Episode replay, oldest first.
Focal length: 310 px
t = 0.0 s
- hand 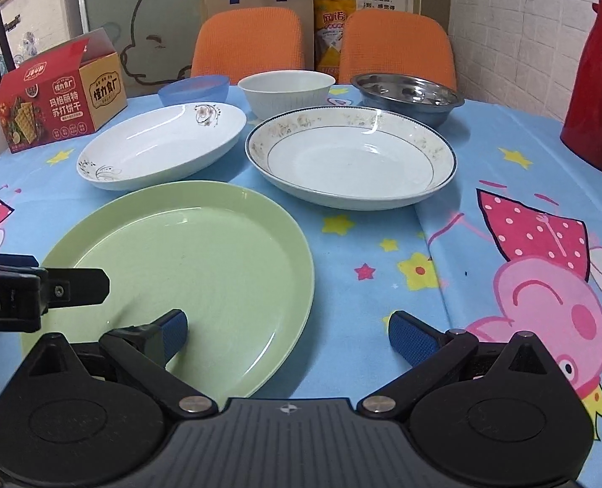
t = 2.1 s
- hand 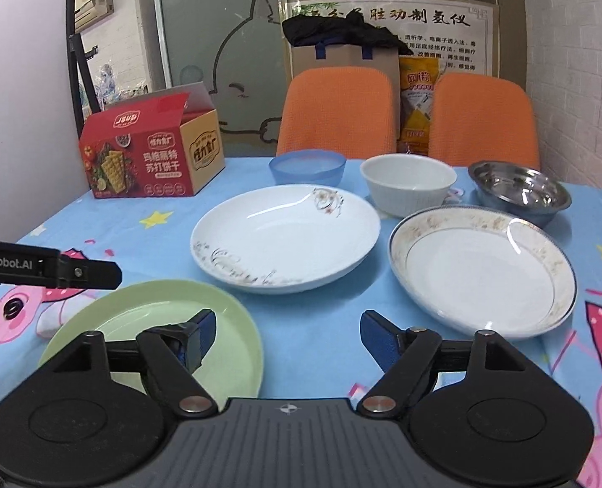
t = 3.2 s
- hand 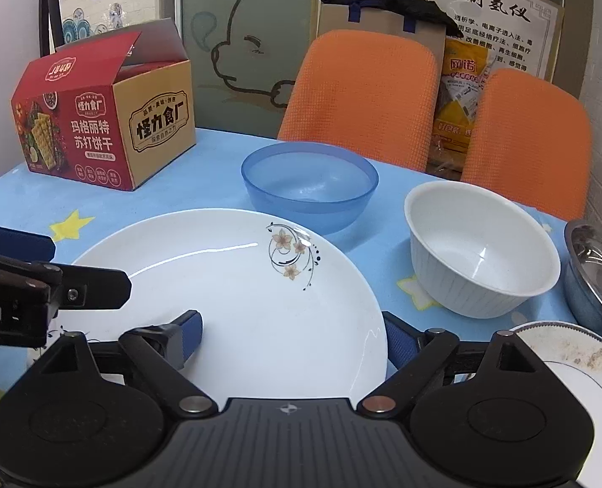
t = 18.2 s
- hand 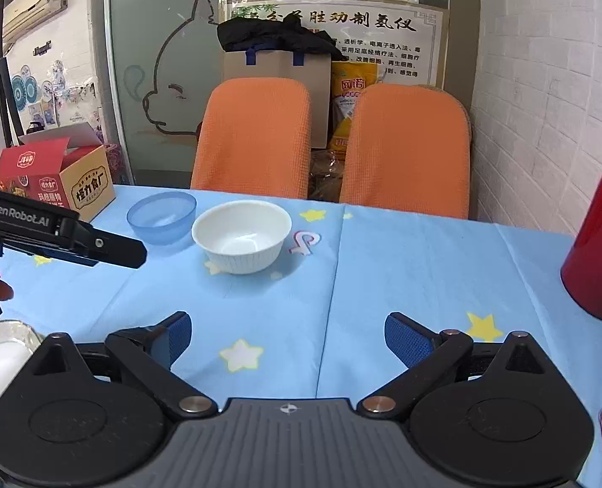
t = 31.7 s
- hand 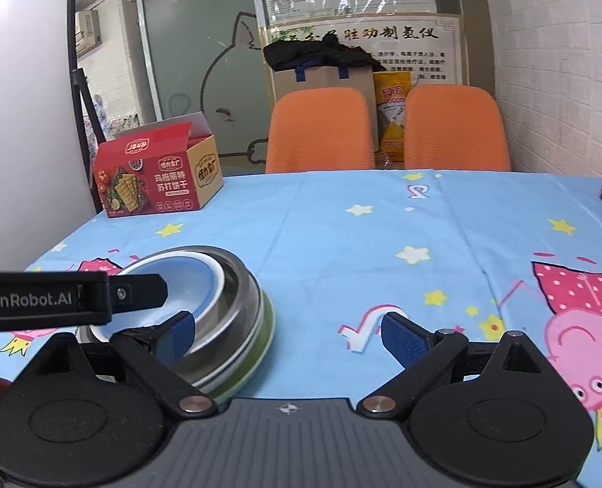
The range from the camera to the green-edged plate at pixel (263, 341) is 0.22 m.
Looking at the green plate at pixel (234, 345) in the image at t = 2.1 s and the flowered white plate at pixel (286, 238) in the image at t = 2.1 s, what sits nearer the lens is the green plate.
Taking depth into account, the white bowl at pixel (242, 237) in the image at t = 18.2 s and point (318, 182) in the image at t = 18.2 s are 0.72 m apart.
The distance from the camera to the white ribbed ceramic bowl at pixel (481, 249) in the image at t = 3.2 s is 0.21 m.
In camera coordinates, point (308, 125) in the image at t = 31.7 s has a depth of 0.97 m.
